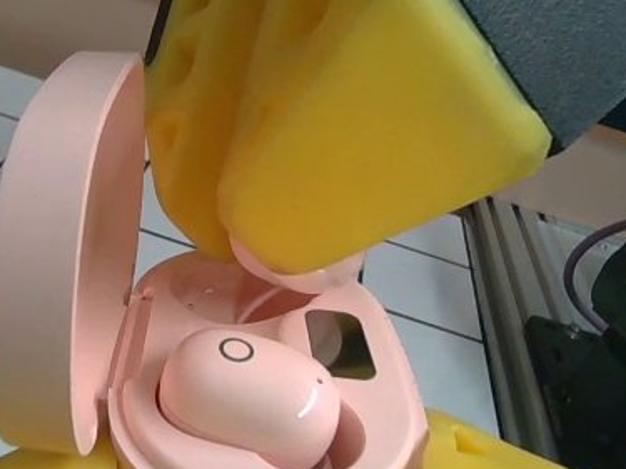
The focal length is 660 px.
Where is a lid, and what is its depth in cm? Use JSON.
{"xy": [70, 192], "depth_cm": 6.0}
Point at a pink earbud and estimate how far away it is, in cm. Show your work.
Position in the image: (241, 389)
Edges: (167, 363), (336, 426)
Apparent size = √((336 - 167)² + (426 - 363)²) = 180 px
Real size ≈ 2.0 cm
Distance from the camera = focal length · real size / apparent size = 660 · 2.0 / 180 = 7.3 cm
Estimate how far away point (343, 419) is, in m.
0.080
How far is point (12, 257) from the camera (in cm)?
6.2
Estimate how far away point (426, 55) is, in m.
0.073
